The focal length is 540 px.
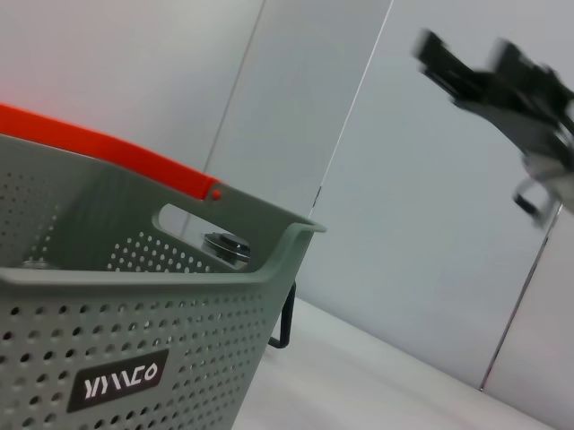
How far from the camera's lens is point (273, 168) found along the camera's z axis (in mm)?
848

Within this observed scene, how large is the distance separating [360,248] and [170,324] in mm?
730

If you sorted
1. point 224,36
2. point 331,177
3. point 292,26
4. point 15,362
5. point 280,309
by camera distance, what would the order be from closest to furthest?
point 15,362
point 280,309
point 224,36
point 292,26
point 331,177

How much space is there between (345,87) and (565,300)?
494 mm

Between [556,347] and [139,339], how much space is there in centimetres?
75.2

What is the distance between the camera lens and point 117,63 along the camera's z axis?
52.6 cm

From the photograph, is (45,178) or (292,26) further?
(292,26)

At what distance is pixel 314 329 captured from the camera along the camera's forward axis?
33.56 inches

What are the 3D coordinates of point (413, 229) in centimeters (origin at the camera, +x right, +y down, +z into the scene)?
(22.9, 1.9, 94.5)

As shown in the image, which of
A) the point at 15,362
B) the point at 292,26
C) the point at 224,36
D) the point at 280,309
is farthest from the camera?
the point at 292,26

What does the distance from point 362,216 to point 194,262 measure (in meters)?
0.556

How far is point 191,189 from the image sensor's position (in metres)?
0.492

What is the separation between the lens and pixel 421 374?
0.834 metres

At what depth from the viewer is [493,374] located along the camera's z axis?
0.863 metres

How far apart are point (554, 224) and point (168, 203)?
24.84 inches

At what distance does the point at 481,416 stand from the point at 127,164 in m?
0.571

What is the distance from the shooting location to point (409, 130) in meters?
0.967

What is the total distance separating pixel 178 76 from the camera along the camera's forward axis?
59.8 cm

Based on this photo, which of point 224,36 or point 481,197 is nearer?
point 224,36

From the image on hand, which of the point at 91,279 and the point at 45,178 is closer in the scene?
the point at 91,279

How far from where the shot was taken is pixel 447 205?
3.032 feet

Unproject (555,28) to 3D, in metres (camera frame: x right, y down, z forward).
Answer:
(0.438, -0.305, 0.879)

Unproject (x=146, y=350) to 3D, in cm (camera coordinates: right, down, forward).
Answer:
(-6.7, 6.6, 27.5)
